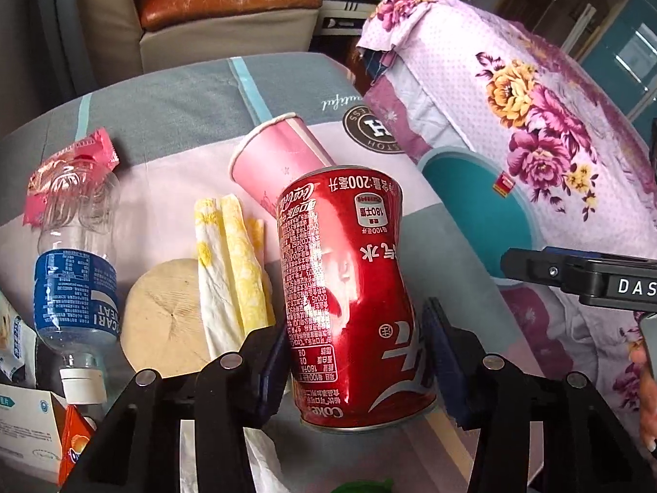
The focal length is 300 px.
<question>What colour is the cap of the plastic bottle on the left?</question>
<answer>White</answer>
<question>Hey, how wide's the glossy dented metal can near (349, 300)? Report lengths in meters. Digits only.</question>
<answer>0.042</answer>
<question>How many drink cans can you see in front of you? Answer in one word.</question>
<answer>One</answer>
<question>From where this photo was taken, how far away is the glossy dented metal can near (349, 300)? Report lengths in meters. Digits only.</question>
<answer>0.090</answer>
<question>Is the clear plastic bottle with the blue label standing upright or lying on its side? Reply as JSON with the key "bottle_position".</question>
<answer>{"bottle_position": "lying on its side"}</answer>
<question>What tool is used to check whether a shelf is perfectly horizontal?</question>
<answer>A spirit level</answer>
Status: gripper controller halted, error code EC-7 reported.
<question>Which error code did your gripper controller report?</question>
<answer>EC-7</answer>
